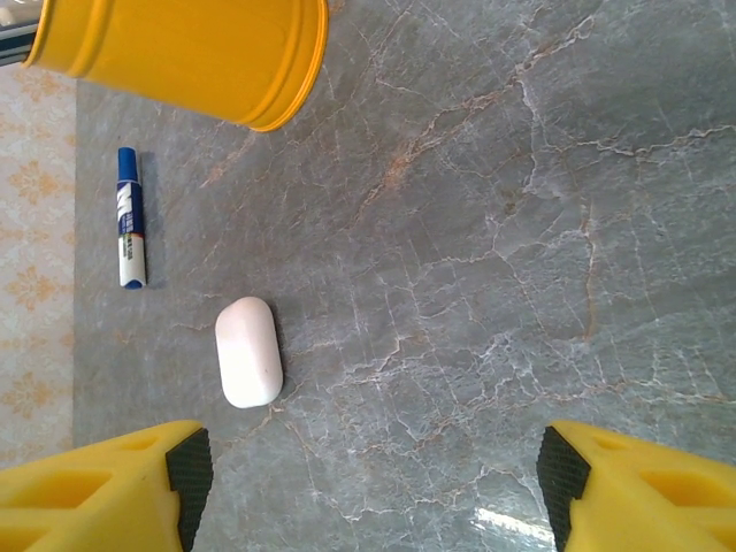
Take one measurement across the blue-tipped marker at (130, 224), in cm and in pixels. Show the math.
Actual size ≈ 12.9 cm
Edges: (128, 147), (133, 288)
Size in pixels = √((133 − 128)² + (288 − 147)²) = 141 px
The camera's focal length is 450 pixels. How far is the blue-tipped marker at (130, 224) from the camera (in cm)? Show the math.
Distance from the camera = focal length × actual size / size in pixels = 450 × 12.9 / 141 = 41.2 cm
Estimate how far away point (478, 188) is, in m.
0.17
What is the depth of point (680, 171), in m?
0.12
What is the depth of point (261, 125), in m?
0.26
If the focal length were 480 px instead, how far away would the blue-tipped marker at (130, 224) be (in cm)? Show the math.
Distance from the camera = focal length × actual size / size in pixels = 480 × 12.9 / 141 = 43.9 cm
